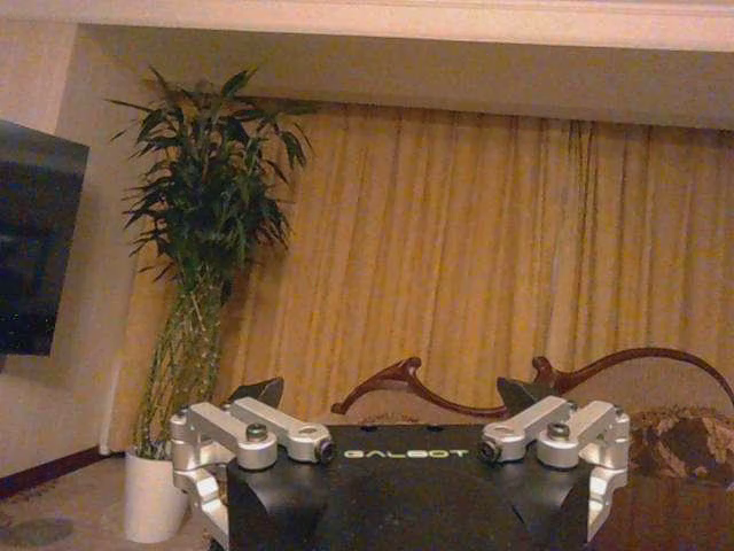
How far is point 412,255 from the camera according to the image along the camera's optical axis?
2.649 m

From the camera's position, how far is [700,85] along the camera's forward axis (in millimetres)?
2049

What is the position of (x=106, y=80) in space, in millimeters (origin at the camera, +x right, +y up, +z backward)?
(-1415, 1077, -2412)

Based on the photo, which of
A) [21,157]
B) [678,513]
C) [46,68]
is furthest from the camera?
[46,68]

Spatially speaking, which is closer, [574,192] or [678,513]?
[678,513]

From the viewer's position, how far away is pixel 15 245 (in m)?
1.829

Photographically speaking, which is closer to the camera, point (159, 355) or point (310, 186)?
point (159, 355)

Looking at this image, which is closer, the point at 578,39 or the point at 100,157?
the point at 578,39

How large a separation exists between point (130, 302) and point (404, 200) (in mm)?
1807

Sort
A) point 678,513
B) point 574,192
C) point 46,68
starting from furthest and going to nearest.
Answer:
point 574,192, point 46,68, point 678,513

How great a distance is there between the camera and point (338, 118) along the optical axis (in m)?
2.807

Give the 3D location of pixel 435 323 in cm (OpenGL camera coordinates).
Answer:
(38.1, -24.2, -259.6)

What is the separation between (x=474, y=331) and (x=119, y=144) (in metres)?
2.291

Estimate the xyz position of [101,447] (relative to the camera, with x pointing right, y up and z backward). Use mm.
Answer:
(-1610, -1001, -2698)

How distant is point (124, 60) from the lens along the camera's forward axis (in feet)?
8.227

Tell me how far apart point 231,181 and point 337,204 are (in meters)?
0.820

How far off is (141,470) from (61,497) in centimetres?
66.1

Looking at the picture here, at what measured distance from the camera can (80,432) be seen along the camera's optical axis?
2557 mm

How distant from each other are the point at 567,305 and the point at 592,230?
46.1cm

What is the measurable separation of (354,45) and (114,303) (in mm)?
1996

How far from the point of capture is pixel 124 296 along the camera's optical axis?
9.053ft

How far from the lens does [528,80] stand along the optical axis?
221.2 cm

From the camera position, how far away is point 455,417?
1961mm
